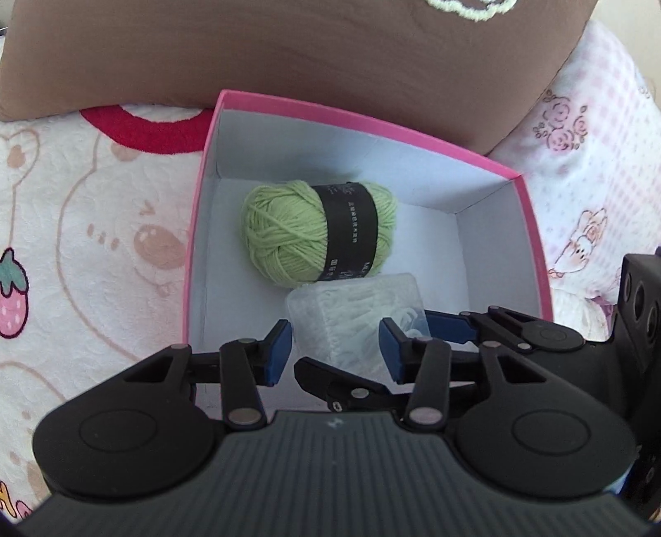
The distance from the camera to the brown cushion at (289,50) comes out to 8.3 inches.
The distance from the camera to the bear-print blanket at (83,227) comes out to 7.8 inches.
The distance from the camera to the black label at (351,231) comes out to 8.3 inches.
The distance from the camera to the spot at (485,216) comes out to 12.2 inches.
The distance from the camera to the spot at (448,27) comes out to 7.6 inches.
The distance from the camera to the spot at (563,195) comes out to 11.9 inches.
